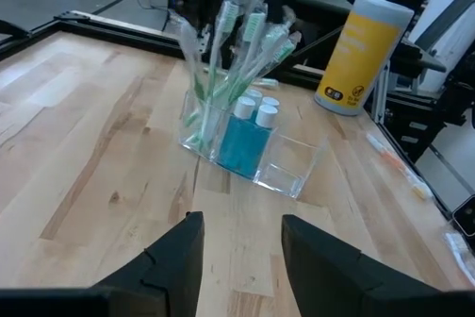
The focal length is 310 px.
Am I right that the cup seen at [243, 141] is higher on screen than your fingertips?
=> Yes.
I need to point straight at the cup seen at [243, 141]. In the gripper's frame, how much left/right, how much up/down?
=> It's 2.0 cm to the right and 2.8 cm down.
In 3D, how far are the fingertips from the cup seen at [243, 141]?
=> Around 23.5 cm, I'd say.
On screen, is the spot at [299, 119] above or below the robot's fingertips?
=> In the picture, the spot at [299, 119] is above the robot's fingertips.
